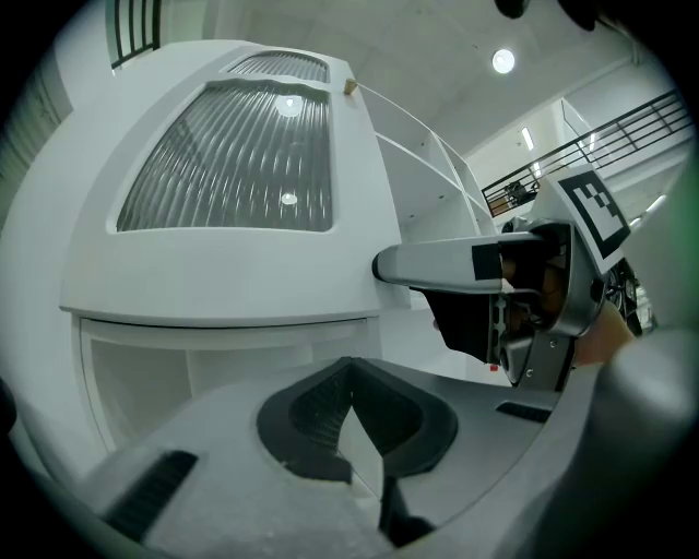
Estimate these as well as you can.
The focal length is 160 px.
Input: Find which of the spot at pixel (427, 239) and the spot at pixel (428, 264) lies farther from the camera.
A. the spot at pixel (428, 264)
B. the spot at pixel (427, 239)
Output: B
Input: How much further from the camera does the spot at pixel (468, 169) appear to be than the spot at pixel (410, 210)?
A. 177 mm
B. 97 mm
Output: B
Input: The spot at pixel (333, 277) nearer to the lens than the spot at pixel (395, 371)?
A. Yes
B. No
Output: B
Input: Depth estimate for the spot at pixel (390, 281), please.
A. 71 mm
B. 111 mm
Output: B
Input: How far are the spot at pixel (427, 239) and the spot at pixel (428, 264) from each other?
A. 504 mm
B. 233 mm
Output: A
